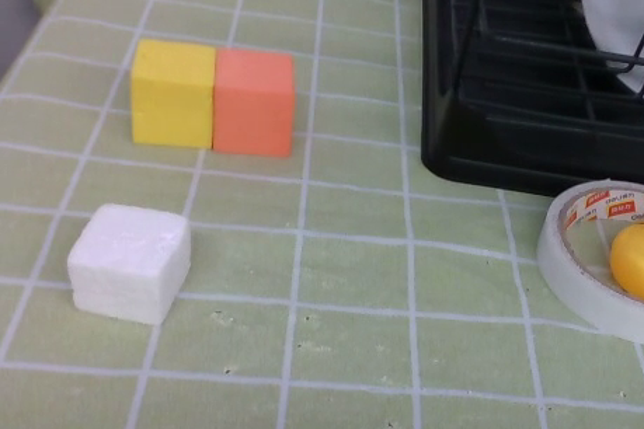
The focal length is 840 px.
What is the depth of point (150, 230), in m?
0.33
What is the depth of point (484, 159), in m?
0.44
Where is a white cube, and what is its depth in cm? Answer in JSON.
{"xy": [131, 262], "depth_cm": 32.1}
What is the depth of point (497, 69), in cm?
48.8
